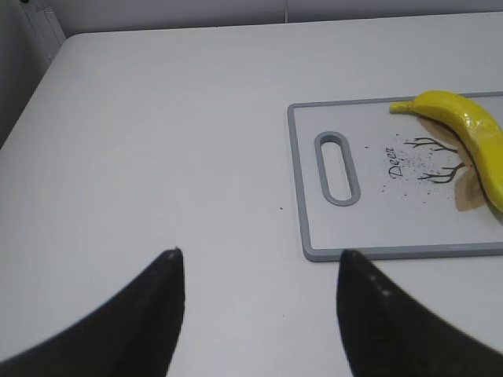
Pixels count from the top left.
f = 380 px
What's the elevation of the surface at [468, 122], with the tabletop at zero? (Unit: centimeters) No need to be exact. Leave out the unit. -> 3
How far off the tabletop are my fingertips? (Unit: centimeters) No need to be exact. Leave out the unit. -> 23
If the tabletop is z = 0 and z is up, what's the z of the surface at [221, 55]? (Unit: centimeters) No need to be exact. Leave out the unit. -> 0
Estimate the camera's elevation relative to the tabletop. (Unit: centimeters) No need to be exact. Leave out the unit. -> 34
